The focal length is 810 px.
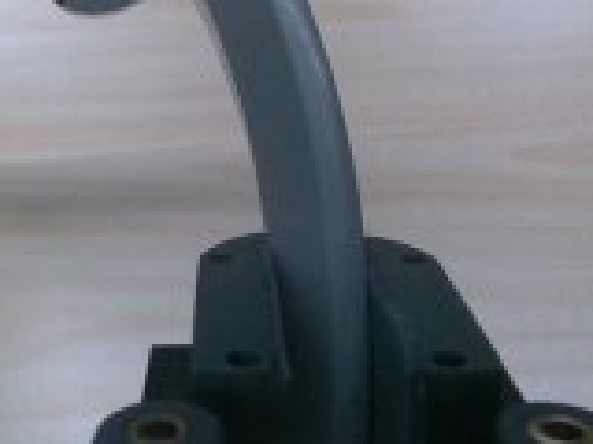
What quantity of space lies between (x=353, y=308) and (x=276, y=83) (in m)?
0.028

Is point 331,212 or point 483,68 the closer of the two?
point 331,212

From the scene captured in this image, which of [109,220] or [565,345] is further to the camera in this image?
[109,220]

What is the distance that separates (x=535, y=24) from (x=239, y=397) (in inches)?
8.31

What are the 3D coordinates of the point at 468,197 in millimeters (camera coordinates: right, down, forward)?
(48, -7, 231)

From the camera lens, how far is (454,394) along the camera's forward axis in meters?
0.077

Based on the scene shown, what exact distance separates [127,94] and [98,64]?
18mm

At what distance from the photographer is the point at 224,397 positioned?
7.6cm

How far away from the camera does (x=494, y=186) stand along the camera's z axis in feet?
0.759

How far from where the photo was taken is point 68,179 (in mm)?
252

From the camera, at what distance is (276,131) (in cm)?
9.6

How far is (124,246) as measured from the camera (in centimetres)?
23.8

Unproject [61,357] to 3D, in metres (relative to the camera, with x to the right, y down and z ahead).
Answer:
(-0.067, 0.038, 0.223)

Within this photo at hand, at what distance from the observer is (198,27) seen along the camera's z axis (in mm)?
274

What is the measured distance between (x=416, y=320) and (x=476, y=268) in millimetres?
138

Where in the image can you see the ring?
[298, 105]

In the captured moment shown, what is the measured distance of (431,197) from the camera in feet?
0.761

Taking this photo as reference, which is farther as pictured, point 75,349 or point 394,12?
point 394,12
